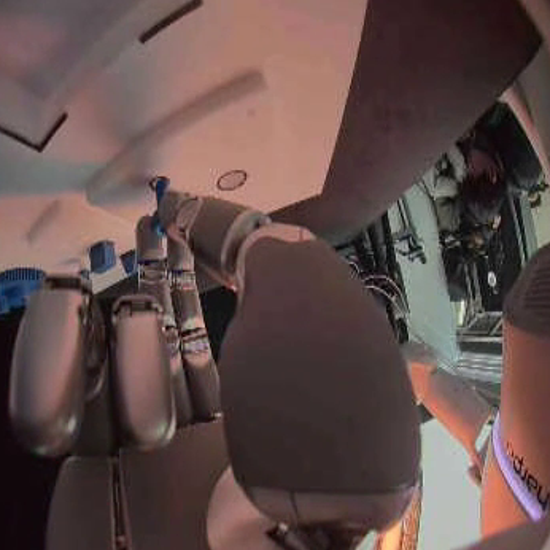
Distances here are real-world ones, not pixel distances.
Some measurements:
What's the distance between the spot at pixel (395, 180) and the spot at pixel (288, 124)? -> 24.2 cm
Need to know the nearer one: the spot at pixel (124, 164) or the spot at pixel (272, 175). -> the spot at pixel (124, 164)
Please compute the straight-line distance between the spot at pixel (100, 91) and the spot at pixel (239, 102). -> 6.1 cm
